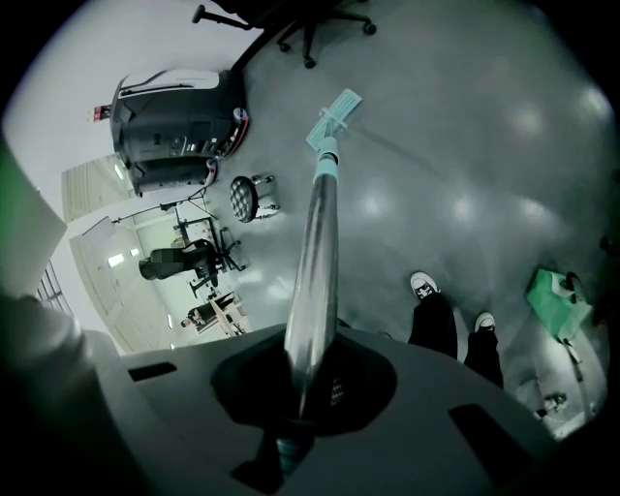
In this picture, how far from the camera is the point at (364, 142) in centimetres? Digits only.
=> 57.8
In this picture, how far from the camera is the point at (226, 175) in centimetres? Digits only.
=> 143.9
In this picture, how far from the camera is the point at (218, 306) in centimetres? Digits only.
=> 287.3
